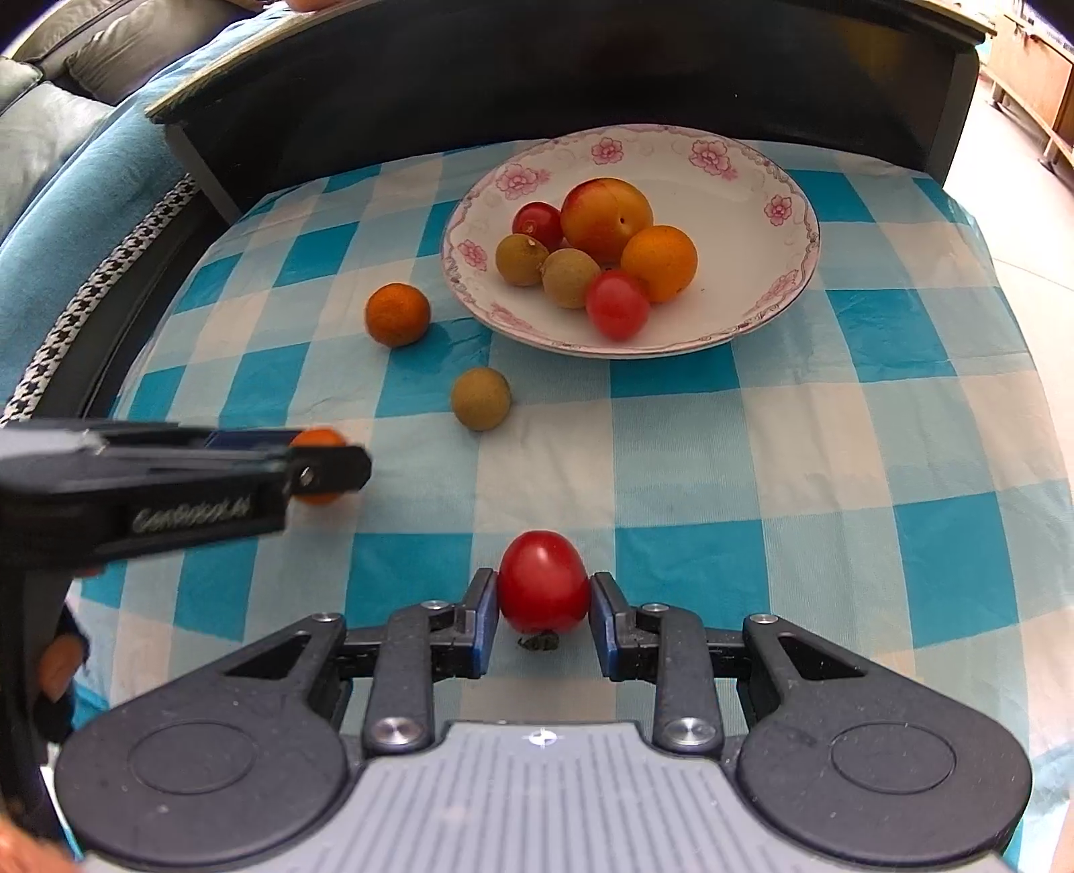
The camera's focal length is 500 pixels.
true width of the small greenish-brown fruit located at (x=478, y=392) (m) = 0.025
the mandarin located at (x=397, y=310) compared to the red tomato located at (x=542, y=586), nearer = red tomato
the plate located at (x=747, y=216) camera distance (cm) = 22.2
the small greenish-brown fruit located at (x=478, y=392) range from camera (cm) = 20.0
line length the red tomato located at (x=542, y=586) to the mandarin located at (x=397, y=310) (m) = 0.157
